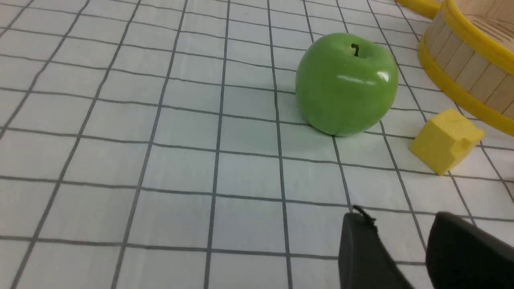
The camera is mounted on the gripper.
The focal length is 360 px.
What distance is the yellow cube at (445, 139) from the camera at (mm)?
286 millimetres or so.
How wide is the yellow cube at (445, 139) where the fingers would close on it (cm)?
I'd say 4.1 centimetres.
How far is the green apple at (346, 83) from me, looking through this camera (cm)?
Close to 26.3 centimetres.
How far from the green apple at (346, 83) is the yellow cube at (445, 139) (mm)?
It's about 95 millimetres.
